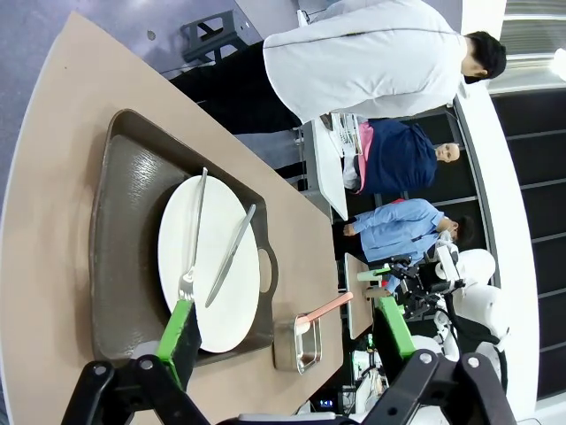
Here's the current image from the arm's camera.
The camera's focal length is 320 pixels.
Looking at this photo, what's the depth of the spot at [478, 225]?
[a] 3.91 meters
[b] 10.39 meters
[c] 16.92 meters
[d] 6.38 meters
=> a
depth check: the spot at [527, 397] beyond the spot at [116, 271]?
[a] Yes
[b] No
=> a
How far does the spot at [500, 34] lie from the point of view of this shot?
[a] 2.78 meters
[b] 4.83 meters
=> a
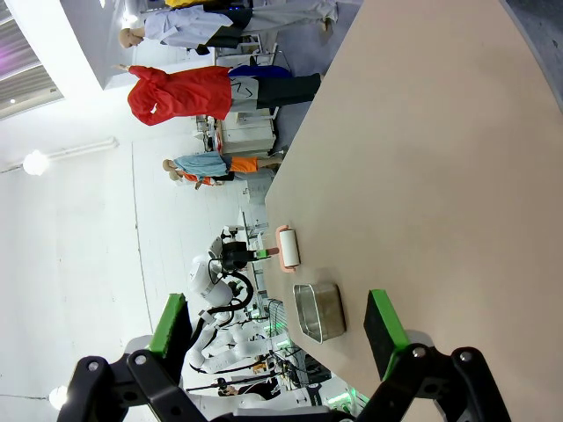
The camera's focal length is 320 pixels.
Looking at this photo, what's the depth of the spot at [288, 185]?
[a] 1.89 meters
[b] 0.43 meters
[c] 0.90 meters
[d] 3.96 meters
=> c
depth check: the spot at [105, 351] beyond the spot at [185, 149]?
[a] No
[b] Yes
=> a
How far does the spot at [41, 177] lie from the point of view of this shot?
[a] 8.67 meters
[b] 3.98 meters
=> b
